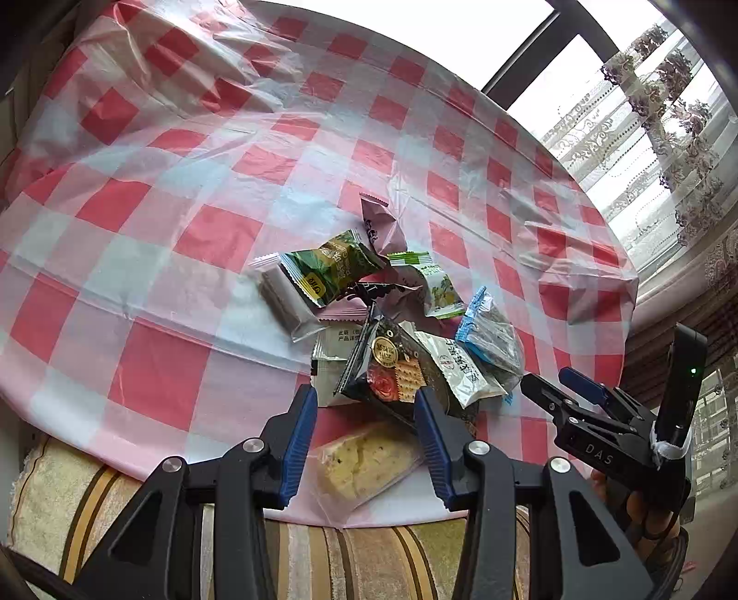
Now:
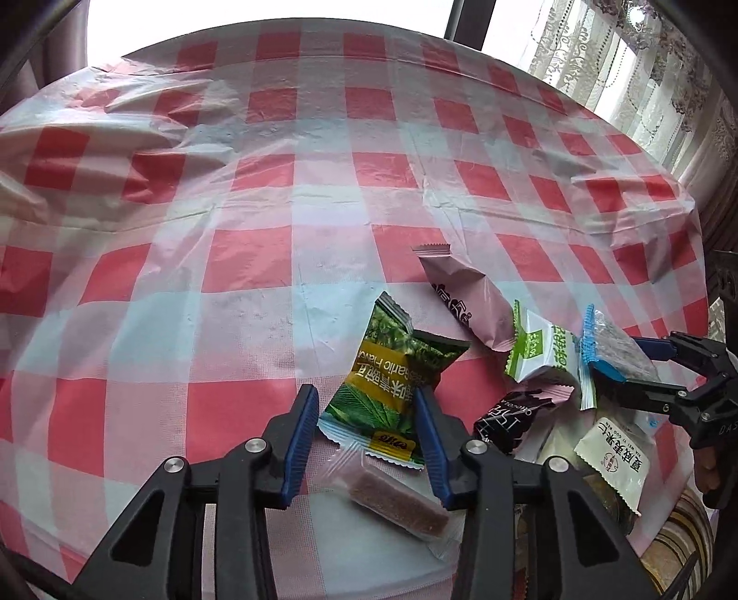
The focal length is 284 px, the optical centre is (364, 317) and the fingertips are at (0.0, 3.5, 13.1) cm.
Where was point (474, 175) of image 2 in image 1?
[438, 185]
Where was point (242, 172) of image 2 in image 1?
[282, 121]
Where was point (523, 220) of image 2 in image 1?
[460, 226]
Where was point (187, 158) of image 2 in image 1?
[251, 96]
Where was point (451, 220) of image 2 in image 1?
[400, 199]
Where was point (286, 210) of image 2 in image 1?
[299, 152]
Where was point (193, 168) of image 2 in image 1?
[252, 105]
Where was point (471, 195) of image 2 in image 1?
[428, 195]
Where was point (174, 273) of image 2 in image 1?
[218, 155]
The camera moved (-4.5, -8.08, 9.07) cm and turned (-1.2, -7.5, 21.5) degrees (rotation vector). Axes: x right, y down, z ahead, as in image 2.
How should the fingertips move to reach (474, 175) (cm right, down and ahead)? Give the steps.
Same point in image 1: (438, 185)
Lens distortion: too large to triangulate
Depth by eye ≈ 26.5 cm
Right of the camera ≈ 12.0 cm
Down from the camera ≈ -15.4 cm
From the fingertips = (right, down, depth) − fingertips = (12.0, -15.4, 26.5) − (0.0, 3.5, 13.1) = (12.0, -18.9, 13.4) cm
Between the fingers? no
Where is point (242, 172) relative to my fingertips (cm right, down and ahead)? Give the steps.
Same point in image 1: (282, 121)
Lens distortion: too large to triangulate
Depth by eye ≈ 22.2 cm
Right of the camera ≈ -11.4 cm
Down from the camera ≈ -13.4 cm
From the fingertips = (right, down, depth) − fingertips = (-11.4, -13.4, 22.2) − (0.0, 3.5, 13.1) = (-11.4, -16.9, 9.1) cm
Between the fingers? no
